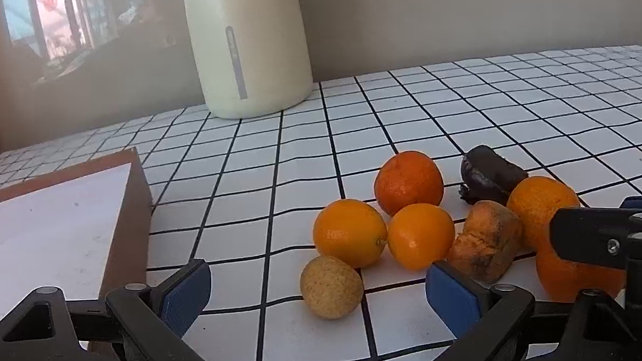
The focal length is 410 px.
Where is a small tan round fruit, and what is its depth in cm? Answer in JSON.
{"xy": [331, 286], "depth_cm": 16.1}
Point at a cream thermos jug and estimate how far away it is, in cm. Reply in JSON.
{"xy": [246, 12], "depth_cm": 39.4}
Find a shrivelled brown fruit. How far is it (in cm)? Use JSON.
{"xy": [484, 240], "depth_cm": 15.7}
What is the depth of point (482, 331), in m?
0.07
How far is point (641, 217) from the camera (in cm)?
8.9
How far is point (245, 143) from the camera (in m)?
0.38
